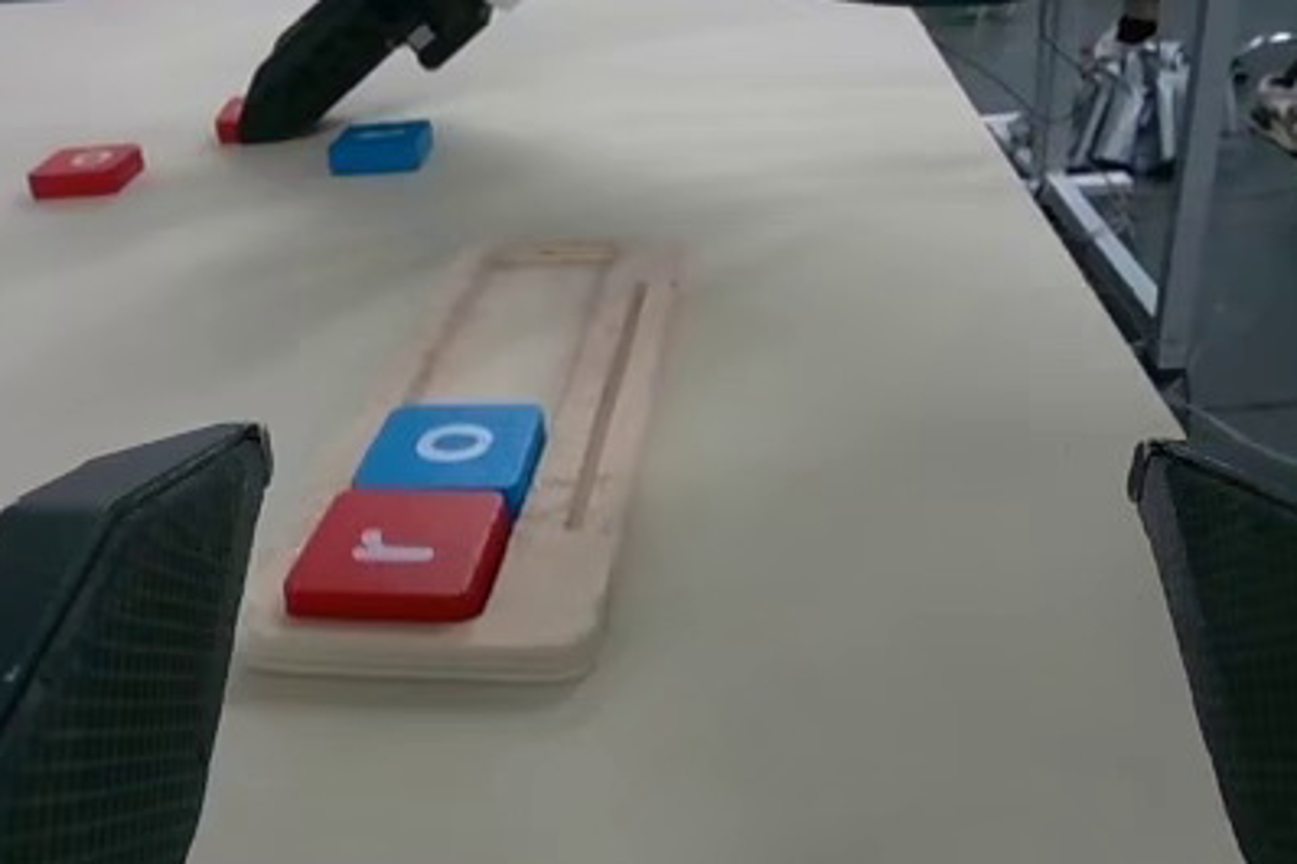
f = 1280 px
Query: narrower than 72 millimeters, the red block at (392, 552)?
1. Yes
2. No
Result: 1.
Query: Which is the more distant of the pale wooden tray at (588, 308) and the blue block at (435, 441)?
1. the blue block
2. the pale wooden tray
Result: 2.
